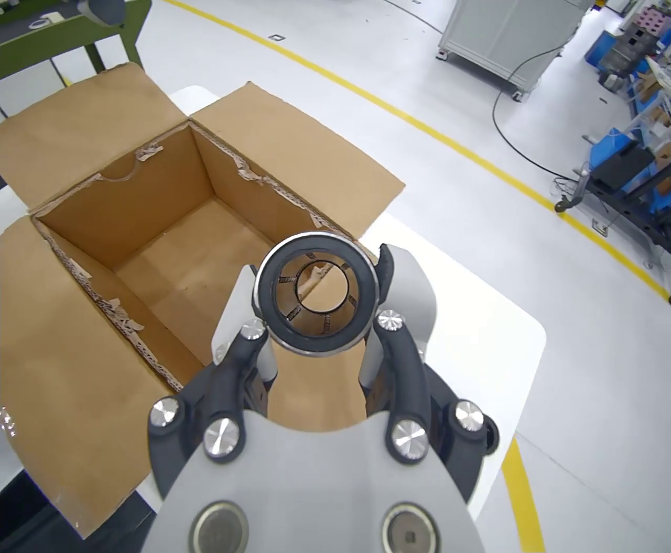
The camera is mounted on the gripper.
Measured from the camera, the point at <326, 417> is 21.9 cm away.
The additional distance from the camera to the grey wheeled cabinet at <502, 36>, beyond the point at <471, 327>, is 136.8 cm.
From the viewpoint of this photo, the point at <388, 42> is 227.5 cm away.
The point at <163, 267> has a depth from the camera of 40.8 cm.
